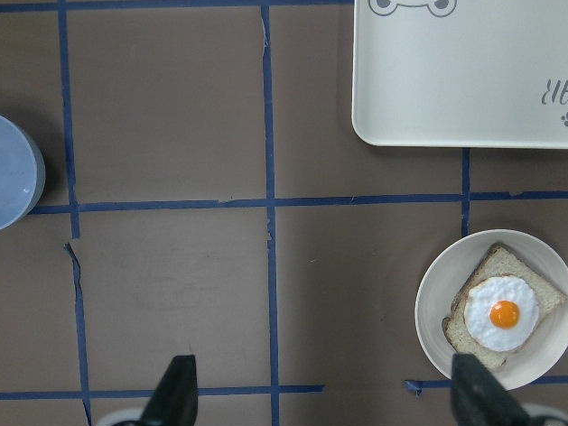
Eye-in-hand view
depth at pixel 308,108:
50.6 cm.
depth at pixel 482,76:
50.2 cm.
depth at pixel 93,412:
53.2 cm.
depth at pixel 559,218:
51.7 cm.
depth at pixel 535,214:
51.7 cm.
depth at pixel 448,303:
52.0 cm.
